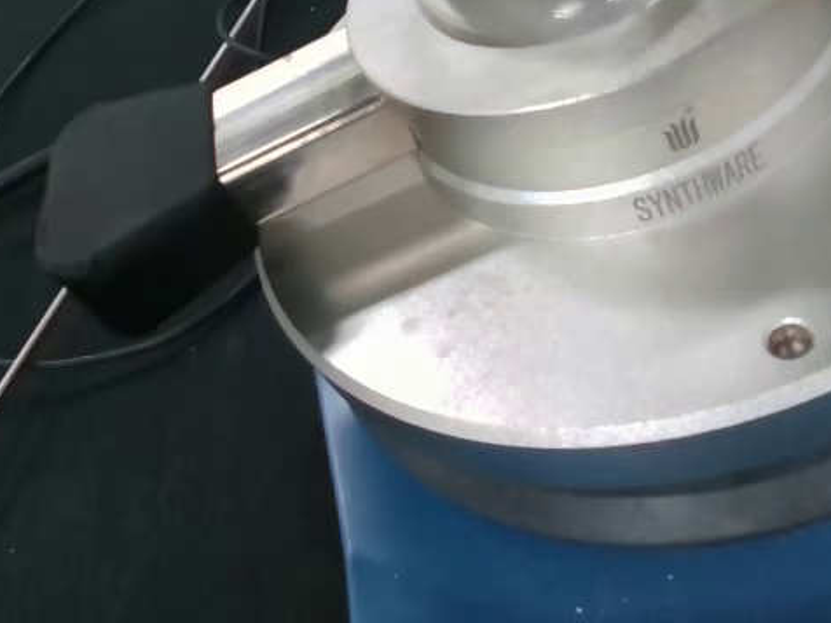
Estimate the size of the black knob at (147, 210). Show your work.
Actual span ≈ 3.2 cm
Edges: (35, 248), (224, 186)
Span in pixels = √((224 − 35)² + (248 − 186)²) = 199 px
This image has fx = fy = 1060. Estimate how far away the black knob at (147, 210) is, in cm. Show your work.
Depth = focal length × actual span ÷ span in pixels = 1060 × 3.2 ÷ 199 = 17.0 cm
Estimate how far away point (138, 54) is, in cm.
44.2
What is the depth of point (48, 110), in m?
0.440
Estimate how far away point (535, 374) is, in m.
0.146
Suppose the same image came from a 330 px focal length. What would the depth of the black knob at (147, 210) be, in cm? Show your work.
Depth = focal length × actual span ÷ span in pixels = 330 × 3.2 ÷ 199 = 5.3 cm
